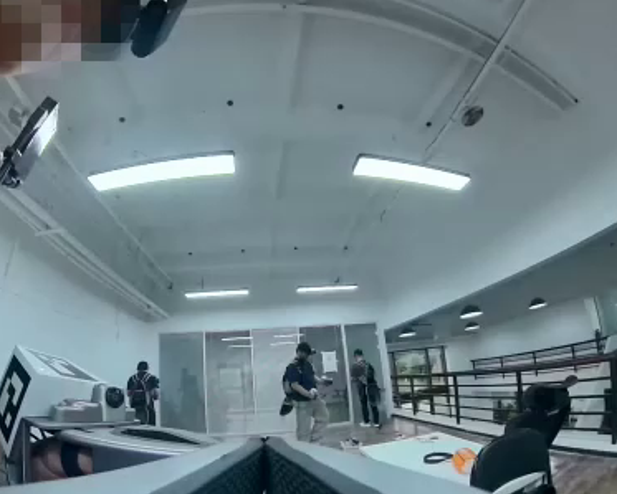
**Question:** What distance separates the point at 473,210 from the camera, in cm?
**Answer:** 368.2 cm

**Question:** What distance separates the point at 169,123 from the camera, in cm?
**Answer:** 227.2 cm

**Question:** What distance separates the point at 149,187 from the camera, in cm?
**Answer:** 295.3 cm

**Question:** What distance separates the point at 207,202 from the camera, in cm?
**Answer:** 347.6 cm

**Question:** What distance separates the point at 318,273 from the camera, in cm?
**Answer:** 614.5 cm

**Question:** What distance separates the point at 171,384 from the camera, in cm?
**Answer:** 420.2 cm

